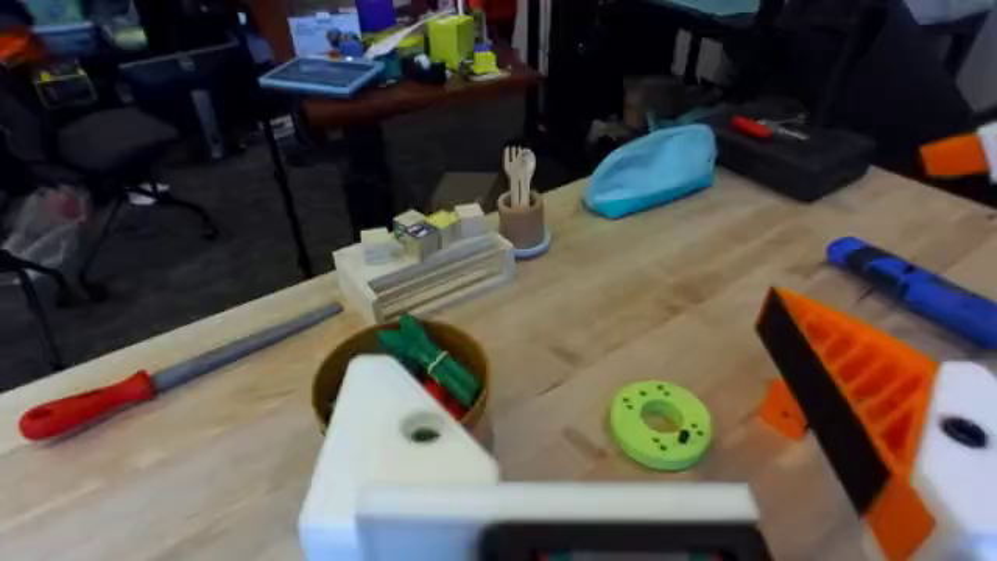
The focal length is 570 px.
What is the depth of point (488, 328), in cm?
63.0
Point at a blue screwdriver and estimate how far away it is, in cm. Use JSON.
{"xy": [919, 289], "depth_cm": 61.7}
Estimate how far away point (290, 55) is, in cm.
186.2
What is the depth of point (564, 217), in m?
0.81
